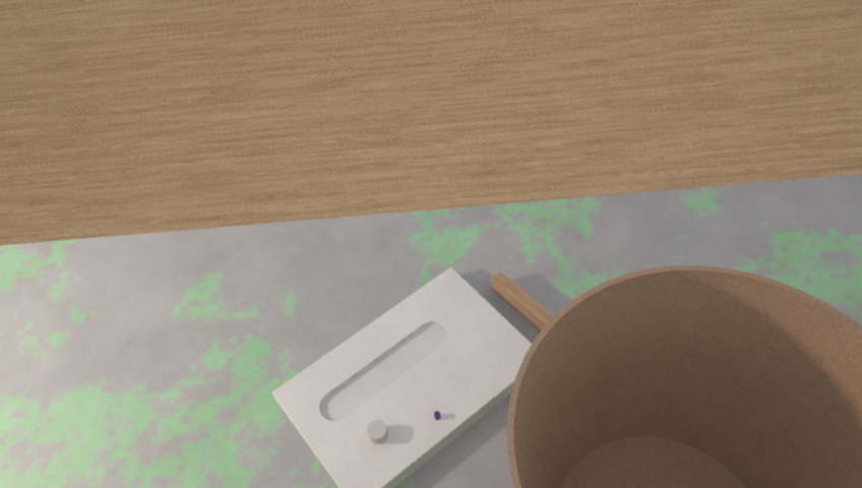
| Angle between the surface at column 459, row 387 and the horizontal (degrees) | 0 |
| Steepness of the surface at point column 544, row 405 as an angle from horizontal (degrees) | 81 |
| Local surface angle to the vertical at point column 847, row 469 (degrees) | 10 |
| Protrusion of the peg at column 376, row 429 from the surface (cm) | 1.1 |
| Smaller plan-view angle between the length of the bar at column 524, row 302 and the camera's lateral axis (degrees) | 50 |
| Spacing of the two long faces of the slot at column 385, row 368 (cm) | 2.7 |
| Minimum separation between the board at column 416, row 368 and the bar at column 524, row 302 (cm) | 1.8 |
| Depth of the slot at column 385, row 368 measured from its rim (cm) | 0.4 |
